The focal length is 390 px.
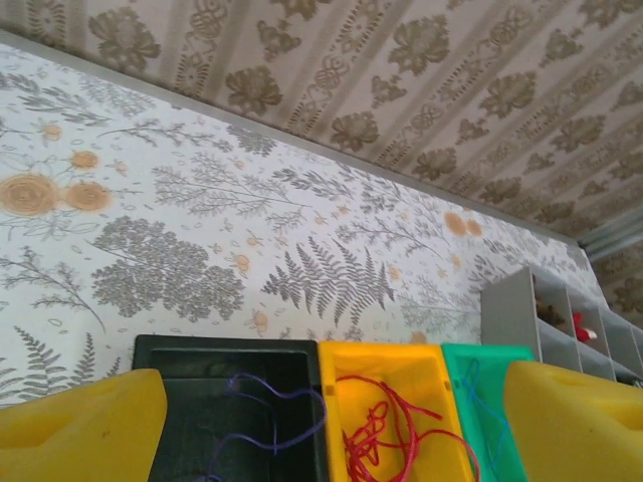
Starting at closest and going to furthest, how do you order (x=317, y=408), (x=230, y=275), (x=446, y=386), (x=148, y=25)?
(x=317, y=408) → (x=446, y=386) → (x=230, y=275) → (x=148, y=25)

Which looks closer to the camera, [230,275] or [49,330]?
[49,330]

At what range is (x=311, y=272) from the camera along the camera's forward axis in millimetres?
405

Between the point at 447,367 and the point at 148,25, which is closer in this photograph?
the point at 447,367

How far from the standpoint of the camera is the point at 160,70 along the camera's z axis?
438 mm

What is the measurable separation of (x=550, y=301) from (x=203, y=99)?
49.5cm

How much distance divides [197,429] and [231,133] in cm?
30.8

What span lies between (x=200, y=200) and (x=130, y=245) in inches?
3.22

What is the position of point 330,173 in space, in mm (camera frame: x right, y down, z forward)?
(6, -86, 494)

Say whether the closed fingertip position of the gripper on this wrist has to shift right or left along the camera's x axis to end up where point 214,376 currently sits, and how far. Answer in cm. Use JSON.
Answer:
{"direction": "left", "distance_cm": 8.8}

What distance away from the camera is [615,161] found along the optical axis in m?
0.59

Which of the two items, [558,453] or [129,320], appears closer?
[558,453]

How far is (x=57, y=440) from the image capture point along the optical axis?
0.06 meters

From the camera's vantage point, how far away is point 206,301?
337 millimetres

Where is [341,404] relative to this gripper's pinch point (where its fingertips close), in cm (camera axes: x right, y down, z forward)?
(1.3, 11.0, 25.3)

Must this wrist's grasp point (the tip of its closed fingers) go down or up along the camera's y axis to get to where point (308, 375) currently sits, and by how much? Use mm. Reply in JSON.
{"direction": "down", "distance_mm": 56}

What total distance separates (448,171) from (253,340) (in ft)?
1.46

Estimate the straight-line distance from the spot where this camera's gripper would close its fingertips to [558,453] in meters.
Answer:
0.05

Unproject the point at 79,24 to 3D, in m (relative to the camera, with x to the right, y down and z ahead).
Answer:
(-0.248, -0.220, 0.392)

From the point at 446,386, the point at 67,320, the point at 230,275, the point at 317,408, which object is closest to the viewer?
the point at 317,408

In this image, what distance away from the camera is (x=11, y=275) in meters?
0.28

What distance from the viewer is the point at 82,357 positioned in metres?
0.27

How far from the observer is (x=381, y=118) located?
508 millimetres

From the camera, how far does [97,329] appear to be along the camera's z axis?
28.7cm

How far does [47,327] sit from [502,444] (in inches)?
16.37

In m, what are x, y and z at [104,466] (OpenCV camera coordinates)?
(-0.041, 0.042, 0.072)

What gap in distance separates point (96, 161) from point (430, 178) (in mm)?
452
